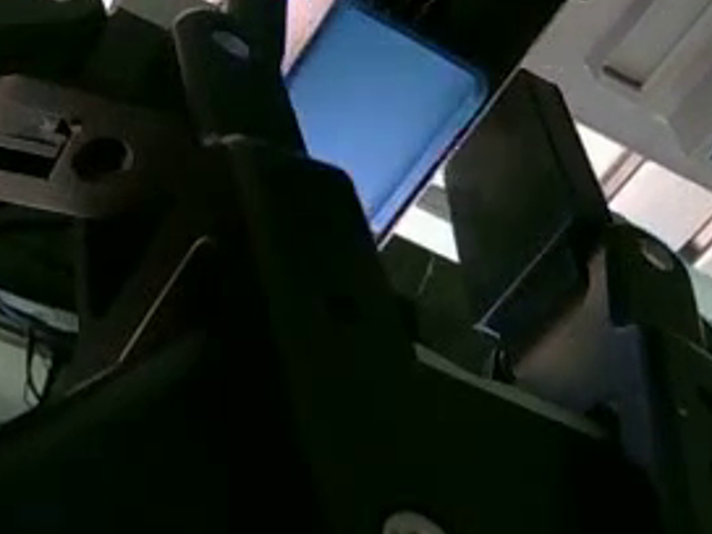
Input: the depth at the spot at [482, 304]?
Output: 13.0 cm
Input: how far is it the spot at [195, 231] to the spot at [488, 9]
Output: 4.9 cm
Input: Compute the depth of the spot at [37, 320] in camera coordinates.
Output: 110.7 cm
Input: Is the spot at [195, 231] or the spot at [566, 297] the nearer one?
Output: The spot at [195, 231]
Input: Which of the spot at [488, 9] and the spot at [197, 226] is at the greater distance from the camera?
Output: The spot at [488, 9]
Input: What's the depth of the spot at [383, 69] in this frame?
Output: 12.3 cm
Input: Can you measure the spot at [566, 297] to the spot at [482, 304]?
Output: 1.4 cm
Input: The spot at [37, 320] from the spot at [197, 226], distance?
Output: 106.6 cm
